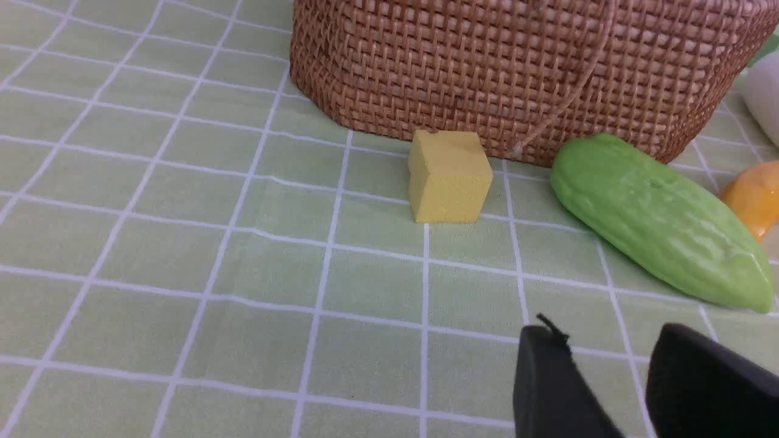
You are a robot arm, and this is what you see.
Any idea how wide the yellow block near (450,181) is, in inches?
=> About 1.7 in.
